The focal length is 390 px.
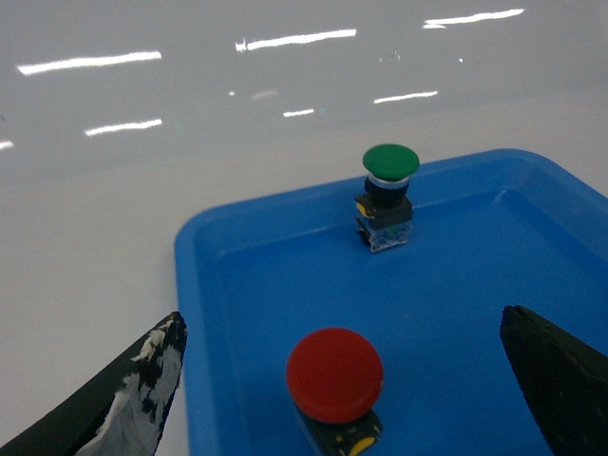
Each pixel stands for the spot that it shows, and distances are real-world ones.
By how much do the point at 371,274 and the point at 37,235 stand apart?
28.8 cm

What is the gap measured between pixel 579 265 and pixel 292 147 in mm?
295

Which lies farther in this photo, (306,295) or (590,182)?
(590,182)

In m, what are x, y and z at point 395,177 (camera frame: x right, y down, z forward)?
(0.055, -0.037, 0.250)

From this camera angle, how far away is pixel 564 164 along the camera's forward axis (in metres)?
0.39

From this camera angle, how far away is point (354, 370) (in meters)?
0.15

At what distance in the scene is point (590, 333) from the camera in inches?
9.64

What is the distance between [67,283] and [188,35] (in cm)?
27.0

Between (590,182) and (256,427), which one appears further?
(590,182)

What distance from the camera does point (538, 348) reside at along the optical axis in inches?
3.36

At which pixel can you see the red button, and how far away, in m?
[334,375], 0.145 m

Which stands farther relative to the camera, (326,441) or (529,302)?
(529,302)

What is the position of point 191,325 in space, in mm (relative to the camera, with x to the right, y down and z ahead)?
(-69, 53, 219)

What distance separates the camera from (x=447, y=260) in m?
0.29

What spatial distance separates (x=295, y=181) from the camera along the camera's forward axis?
1.239 feet

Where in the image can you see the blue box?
(195, 286)

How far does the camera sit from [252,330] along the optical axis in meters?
0.25

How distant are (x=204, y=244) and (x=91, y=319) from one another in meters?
0.09

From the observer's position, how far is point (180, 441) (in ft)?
0.66
